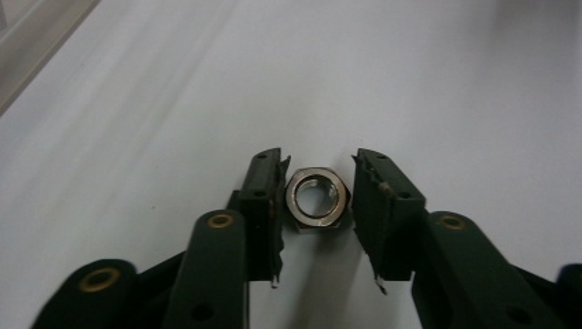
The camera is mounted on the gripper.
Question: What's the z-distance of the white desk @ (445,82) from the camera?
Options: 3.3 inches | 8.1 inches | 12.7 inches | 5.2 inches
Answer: 5.2 inches

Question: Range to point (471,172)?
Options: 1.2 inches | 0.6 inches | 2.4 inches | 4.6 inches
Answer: 4.6 inches

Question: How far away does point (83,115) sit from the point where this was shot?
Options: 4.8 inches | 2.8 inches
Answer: 4.8 inches

